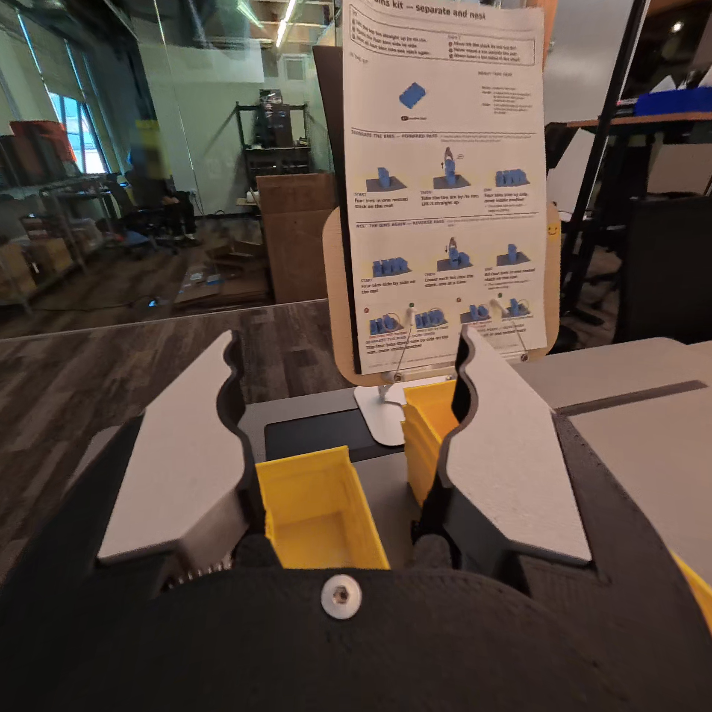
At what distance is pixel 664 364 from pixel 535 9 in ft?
2.246

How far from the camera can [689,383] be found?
2.187ft

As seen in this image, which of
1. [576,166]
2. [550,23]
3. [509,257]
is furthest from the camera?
[576,166]

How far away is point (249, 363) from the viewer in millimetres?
2095

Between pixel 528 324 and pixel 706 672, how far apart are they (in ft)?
1.655

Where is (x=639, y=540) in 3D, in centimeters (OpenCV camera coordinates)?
(5.0, 3.3, 6.1)

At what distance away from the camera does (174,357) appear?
217.8 centimetres

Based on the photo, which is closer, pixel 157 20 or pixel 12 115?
pixel 12 115

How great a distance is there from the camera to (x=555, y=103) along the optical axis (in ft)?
14.445

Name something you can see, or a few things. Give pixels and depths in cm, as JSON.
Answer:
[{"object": "wooden board", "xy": [338, 289], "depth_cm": 43.3}, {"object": "grey table", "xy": [651, 435], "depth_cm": 54.9}, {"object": "single bin", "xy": [323, 511], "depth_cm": 42.6}]

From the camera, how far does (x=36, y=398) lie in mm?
1839

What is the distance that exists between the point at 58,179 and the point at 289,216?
2.942m

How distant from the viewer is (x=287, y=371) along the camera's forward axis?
2.018 meters

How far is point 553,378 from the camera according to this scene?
0.687m

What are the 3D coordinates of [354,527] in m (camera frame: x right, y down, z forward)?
(-0.002, 0.186, 0.372)

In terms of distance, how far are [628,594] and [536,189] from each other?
1.745 feet

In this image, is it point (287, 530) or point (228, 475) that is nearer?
point (228, 475)

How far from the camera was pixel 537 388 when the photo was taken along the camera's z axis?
25.91 inches
